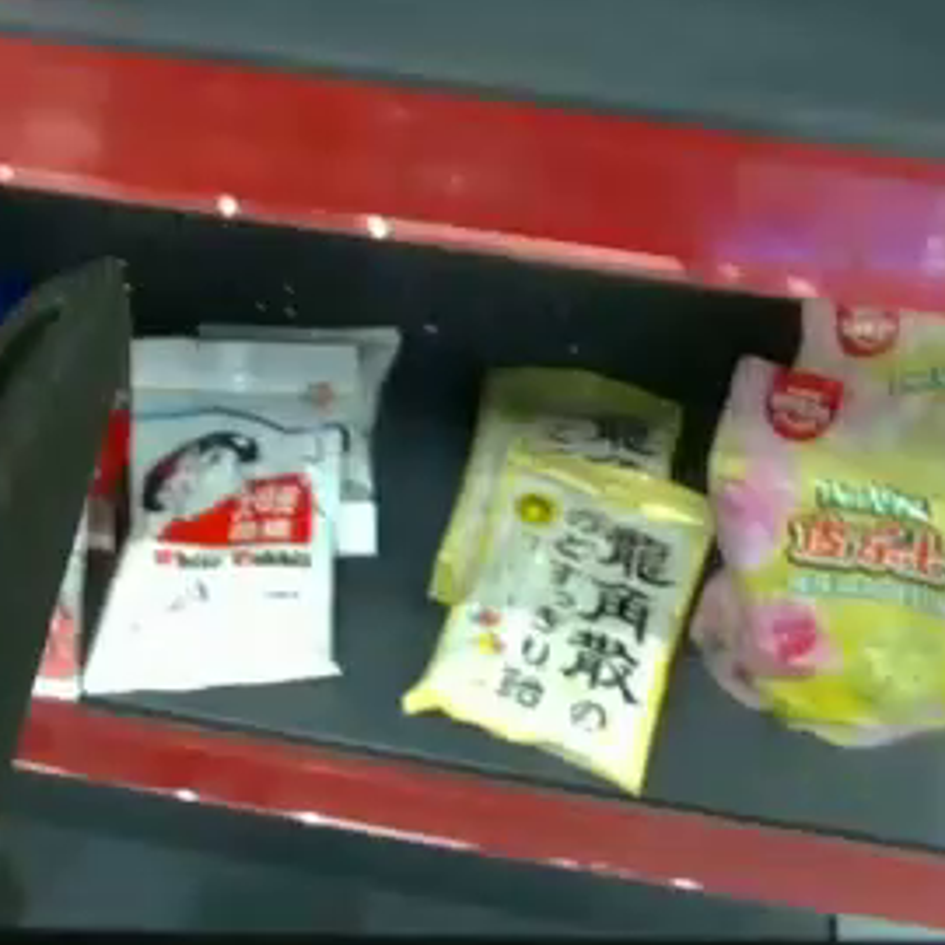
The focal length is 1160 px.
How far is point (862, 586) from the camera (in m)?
0.584
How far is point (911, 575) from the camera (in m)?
0.574
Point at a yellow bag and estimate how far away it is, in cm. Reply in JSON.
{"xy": [561, 635], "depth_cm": 65.1}
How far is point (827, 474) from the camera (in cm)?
56.6
